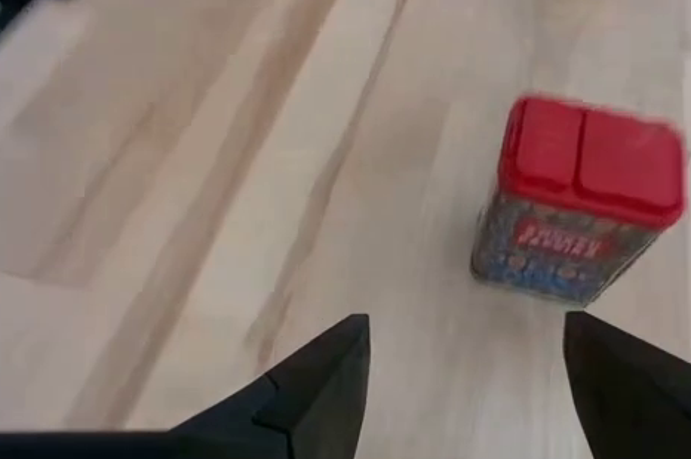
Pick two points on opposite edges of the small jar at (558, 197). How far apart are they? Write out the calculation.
Real span ≈ 5.9 cm
Edges: (499, 181), (668, 227)
Span in pixels = √((668 - 499)² + (227 - 181)²) = 175 px
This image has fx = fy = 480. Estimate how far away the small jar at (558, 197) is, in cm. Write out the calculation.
Distance = focal length × real span / span in pixels = 480 × 5.9 / 175 = 16.2 cm
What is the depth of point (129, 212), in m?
0.242
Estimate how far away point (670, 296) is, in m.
0.234
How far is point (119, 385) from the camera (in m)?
0.203
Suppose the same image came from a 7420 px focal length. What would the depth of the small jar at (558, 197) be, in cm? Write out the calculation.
Distance = focal length × real span / span in pixels = 7420 × 5.9 / 175 = 250.2 cm
